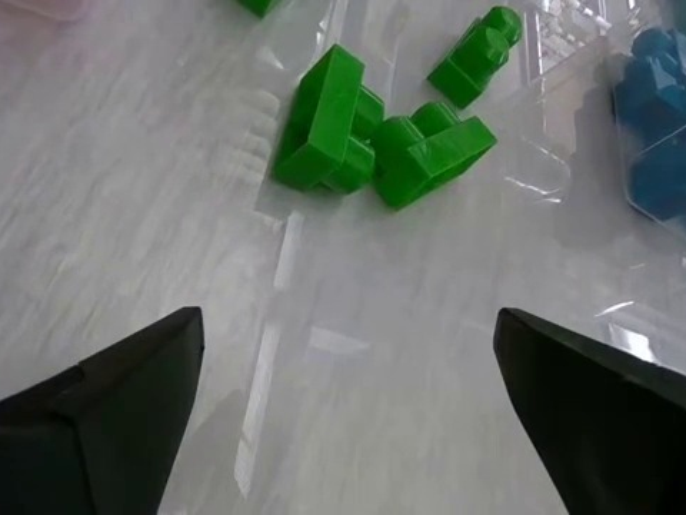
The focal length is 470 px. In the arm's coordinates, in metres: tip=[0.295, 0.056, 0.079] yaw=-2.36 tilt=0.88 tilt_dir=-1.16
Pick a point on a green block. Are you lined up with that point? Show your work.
Green block: at (325, 156)
Spot straight below the gripper: (245, 391)
Offset right in the picture ≈ 0.019 m
Offset up in the picture ≈ 0.091 m
Picture right, in the arm's axes = (cos(yaw), sin(yaw)) = (cos(-2.36), sin(-2.36)) = (-0.710, -0.704)
Picture up, in the arm's axes = (-sin(yaw), cos(yaw)) = (0.704, -0.710)
Move = offset right × picture right + offset up × picture up = 0.019 × (-0.710, -0.704) + 0.091 × (0.704, -0.710) = (0.051, -0.078) m
New position = tip + move = (0.295, 0.056) + (0.051, -0.078) = (0.346, -0.022) m
Distance to move = √(0.051² + (-0.078)²) = 0.093 m
Lined up (within 0.02 m)? 0.093 ≥ 0.02, so no
